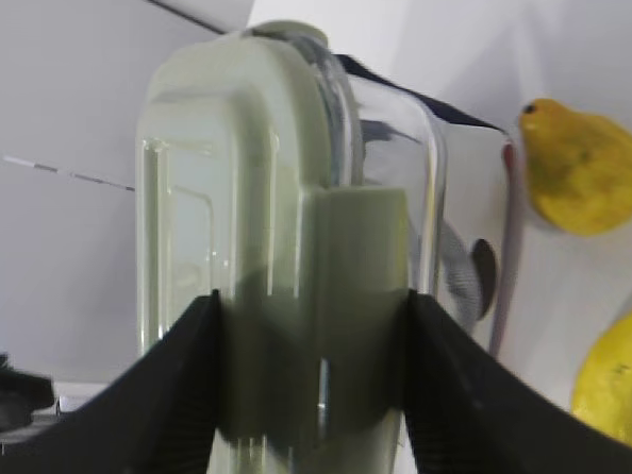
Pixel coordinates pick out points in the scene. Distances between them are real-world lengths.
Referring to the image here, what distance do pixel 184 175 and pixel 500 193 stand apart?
280mm

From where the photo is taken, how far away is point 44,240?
1132 mm

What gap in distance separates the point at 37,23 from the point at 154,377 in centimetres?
115.9

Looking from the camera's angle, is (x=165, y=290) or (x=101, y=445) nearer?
(x=101, y=445)

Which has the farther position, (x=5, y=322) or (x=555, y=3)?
(x=5, y=322)

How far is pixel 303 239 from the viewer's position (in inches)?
3.61

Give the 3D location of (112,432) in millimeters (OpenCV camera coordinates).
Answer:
(-26, 25, 69)

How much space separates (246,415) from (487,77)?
0.40 m

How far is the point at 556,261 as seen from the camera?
34.8cm

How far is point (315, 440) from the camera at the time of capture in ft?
0.32

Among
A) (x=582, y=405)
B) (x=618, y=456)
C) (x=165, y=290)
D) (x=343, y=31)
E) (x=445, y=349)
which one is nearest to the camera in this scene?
(x=618, y=456)

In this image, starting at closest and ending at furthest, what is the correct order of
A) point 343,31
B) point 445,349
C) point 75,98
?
point 445,349, point 343,31, point 75,98

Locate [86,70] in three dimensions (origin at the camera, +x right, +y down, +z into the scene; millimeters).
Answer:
(-479, -349, 1086)

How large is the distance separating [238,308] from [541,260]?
11.86 inches

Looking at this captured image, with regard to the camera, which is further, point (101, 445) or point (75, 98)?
point (75, 98)

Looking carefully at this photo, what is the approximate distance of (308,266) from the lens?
0.09m

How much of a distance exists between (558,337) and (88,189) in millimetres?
1052

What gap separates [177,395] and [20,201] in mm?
1185

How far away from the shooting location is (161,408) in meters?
0.07

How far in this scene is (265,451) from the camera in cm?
10.5

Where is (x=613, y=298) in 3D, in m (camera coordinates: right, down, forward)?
(0.178, 0.036, 0.316)

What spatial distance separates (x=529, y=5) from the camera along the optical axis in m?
0.41

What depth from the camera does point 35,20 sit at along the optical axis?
1.01 m
